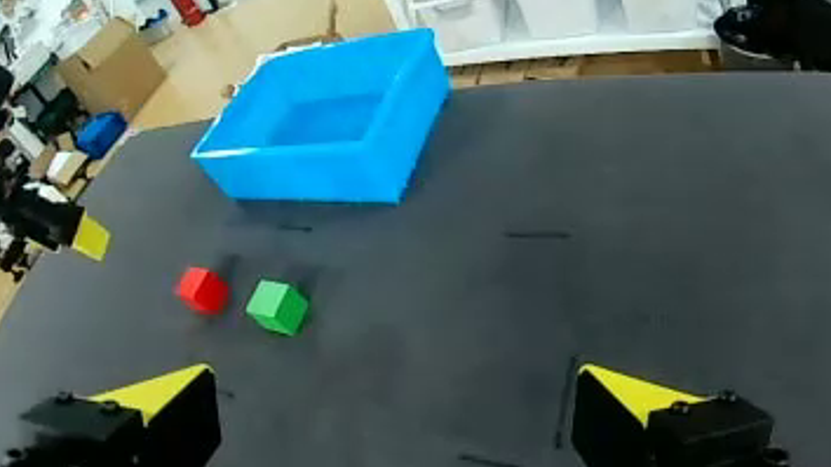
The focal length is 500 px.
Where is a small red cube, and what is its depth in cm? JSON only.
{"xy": [200, 287], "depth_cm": 40.1}
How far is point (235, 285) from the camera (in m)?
0.424
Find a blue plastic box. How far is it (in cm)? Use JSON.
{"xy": [327, 123], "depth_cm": 54.3}
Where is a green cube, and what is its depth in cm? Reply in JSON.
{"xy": [280, 303], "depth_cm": 35.1}
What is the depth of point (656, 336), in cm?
25.7
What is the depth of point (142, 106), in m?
3.140
